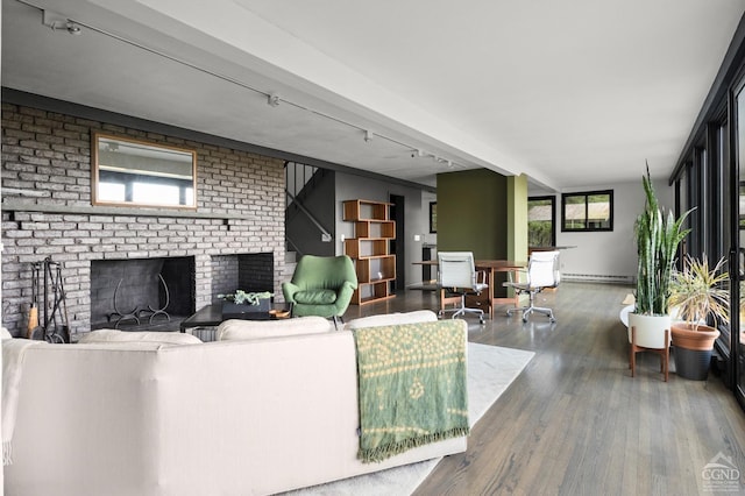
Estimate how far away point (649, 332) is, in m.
3.30
